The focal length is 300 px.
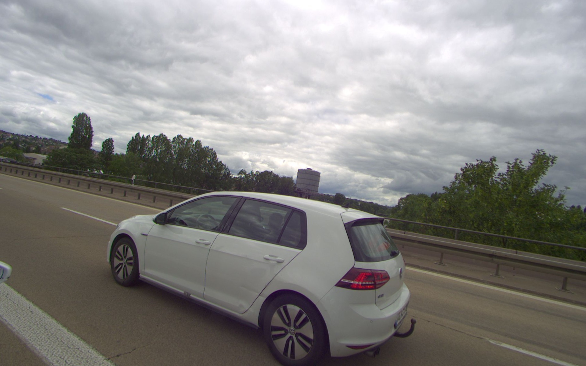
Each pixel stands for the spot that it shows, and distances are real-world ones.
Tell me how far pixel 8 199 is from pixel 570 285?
17276mm

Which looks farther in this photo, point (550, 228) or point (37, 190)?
point (37, 190)

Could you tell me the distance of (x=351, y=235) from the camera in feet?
8.83

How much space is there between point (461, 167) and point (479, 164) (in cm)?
65

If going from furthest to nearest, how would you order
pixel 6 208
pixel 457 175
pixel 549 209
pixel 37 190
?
pixel 457 175, pixel 37 190, pixel 549 209, pixel 6 208

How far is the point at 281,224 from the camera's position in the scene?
2915 millimetres

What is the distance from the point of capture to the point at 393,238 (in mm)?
2470

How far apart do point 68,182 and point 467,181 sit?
25615 millimetres

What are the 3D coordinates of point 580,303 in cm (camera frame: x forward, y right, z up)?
(635, 603, -228)

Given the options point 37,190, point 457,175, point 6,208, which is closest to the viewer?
point 6,208

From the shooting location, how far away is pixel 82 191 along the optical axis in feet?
57.1

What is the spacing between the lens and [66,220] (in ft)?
26.0

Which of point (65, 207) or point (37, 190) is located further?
point (37, 190)

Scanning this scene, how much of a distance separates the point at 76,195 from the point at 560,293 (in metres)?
19.0

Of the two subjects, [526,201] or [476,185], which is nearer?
[526,201]

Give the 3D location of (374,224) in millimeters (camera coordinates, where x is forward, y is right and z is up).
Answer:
(2589, 690, -278)

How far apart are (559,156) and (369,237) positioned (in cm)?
1140

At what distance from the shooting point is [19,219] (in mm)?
7238

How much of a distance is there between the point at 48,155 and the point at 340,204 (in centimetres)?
9428

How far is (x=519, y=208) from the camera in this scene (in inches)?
384

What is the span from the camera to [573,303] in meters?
6.36

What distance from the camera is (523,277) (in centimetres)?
807

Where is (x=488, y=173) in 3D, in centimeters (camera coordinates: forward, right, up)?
(1055, 680, 59)
